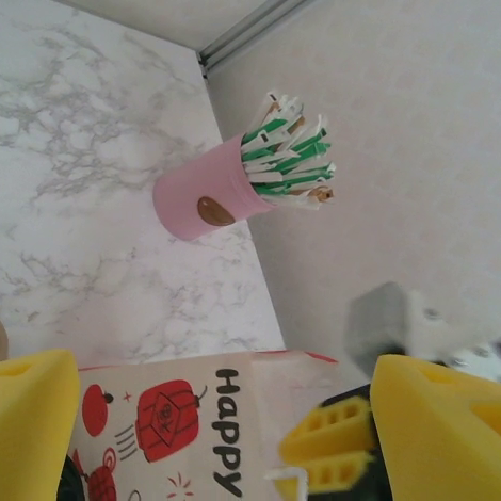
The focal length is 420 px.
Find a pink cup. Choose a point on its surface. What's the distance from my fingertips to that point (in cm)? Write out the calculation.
Where the fingertips would meet: pixel (226, 373), depth ≈ 9.5 cm
Pink cup: pixel (204, 196), depth ≈ 52.8 cm
Ahead = object depth − fingertip depth = 52.8 − 9.5 = 43.3 cm
Right of the fingertips ≈ -2.4 cm
Down from the fingertips ≈ -8.9 cm
Straight-line distance = √(ahead² + right² + down²) = √(43.3² + (-2.4)² + (-8.9)²) = 44.3 cm
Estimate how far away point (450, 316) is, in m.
0.63
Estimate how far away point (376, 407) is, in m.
0.09
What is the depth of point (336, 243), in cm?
73.0
